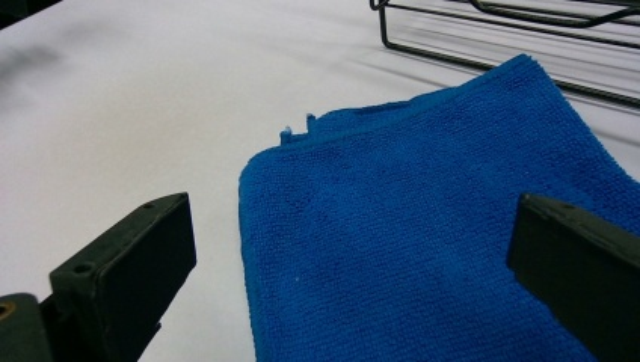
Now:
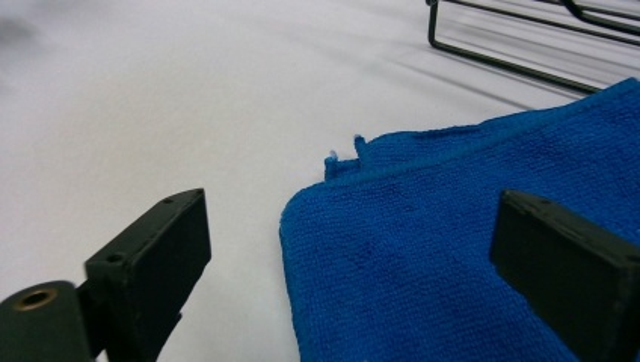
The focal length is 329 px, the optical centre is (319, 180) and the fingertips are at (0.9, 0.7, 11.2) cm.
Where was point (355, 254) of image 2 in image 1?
[296, 200]
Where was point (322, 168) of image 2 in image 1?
[278, 140]
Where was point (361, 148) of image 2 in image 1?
[311, 124]
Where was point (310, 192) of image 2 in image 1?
[263, 154]
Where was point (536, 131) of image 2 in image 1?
[450, 101]
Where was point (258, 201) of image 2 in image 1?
[230, 173]
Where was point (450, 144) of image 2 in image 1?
[384, 116]
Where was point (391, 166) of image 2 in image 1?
[331, 134]
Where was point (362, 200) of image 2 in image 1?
[306, 160]
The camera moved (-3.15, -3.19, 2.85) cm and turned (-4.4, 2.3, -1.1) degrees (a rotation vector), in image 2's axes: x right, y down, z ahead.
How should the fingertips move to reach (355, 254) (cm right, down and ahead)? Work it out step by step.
In image 1: (296, 200)
Lens distortion: small
Corrected for the turn = (296, 200) rotated by (4.4, -2.3, 1.1) degrees = (283, 174)
Shift in y = 174 - 254 = -80 px
Pixels from centre = 174 - 180 = -6 px
Depth = (focal length × move down - pixels from centre × move ahead) / shift = (329 × (-3.19) - (-6) × 2.85) / (-80) = (-1049.51 - (-17.1)) / (-80) = -1032.41 / (-80) = 12.9 cm
Right of the camera = (x - centre x) × depth / focal length = (355 - 319) × 12.9 / 329 = 1.4 cm
Down from the camera = (y - centre y) × depth / focal length = (254 - 180) × 12.9 / 329 = 2.9 cm
Offset = (right, down, depth) - fingertips = (1.4, 2.9, 12.9) - (0.9, 0.7, 11.2) = (0.5, 2.2, 1.7) cm
Between the fingers? no
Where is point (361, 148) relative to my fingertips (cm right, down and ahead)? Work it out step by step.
In image 1: (311, 124)
Lens distortion: small
Corrected for the turn = (311, 124) rotated by (4.4, -2.3, 1.1) degrees = (299, 97)
Shift in x = 299 - 361 = -62 px
Pixels from centre = 299 - 319 = -20 px
Depth = (focal length × move right - pixels from centre × move ahead) / shift = (329 × (-3.15) - (-20) × 2.85) / (-62) = (-1036.35 - (-57)) / (-62) = -979.35 / (-62) = 15.8 cm
Right of the camera = (x - centre x) × depth / focal length = (361 - 319) × 15.8 / 329 = 2.0 cm
Down from the camera = (y - centre y) × depth / focal length = (148 - 180) × 15.8 / 329 = -1.5 cm
Offset = (right, down, depth) - fingertips = (2.0, -1.5, 15.8) - (0.9, 0.7, 11.2) = (1.1, -2.2, 4.6) cm
Between the fingers? no
